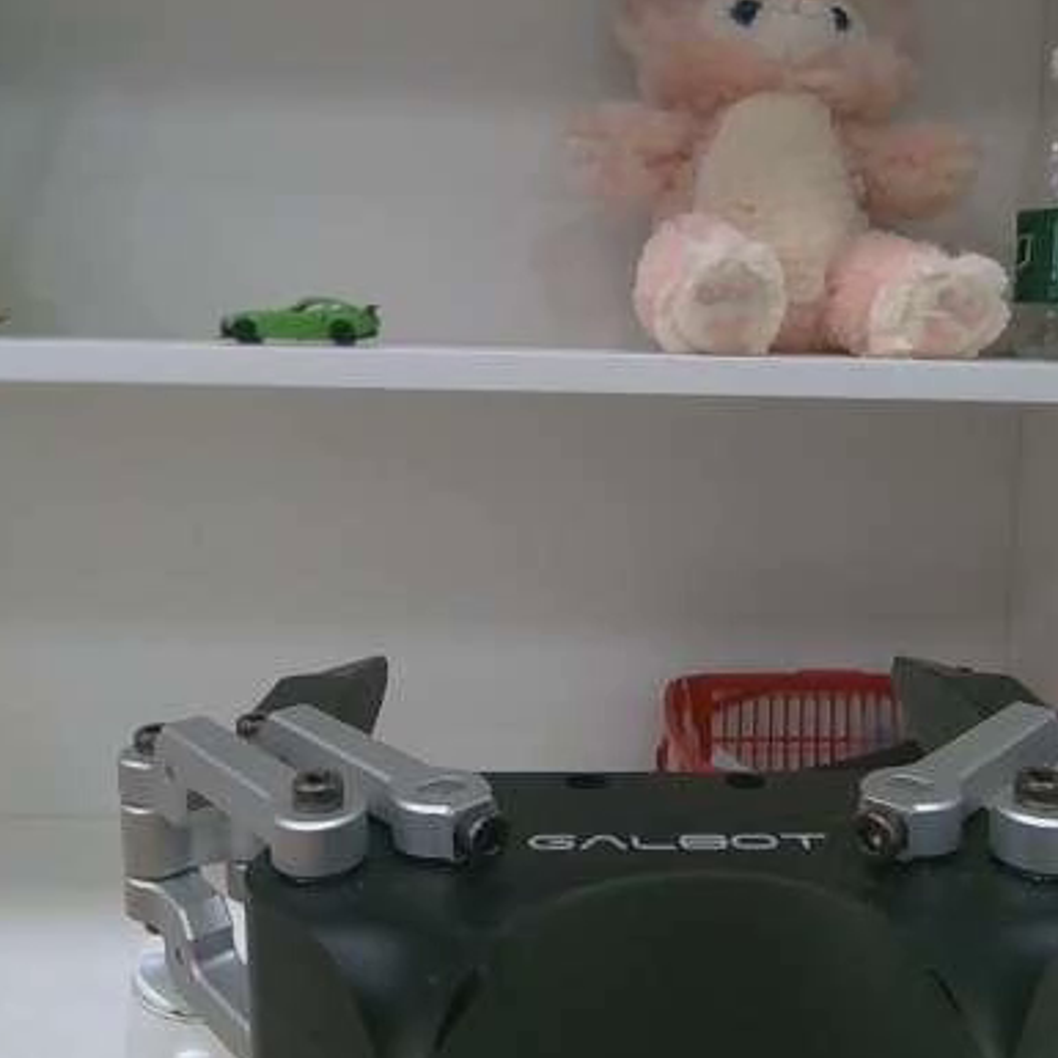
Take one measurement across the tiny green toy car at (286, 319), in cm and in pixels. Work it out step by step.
Real size: about 7.8 cm
Opposite edges: (226, 318), (377, 322)
Apparent size = sqrt((377 - 226)^2 + (322 - 318)^2) = 151 px
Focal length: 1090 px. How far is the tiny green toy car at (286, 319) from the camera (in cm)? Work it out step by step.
Depth = focal length * real size / apparent size = 1090 * 7.8 / 151 = 56.3 cm
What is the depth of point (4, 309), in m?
0.735
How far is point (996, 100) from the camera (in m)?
0.738
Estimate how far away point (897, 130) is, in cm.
65.3
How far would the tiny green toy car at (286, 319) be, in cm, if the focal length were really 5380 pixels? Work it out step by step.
Depth = focal length * real size / apparent size = 5380 * 7.8 / 151 = 277.9 cm
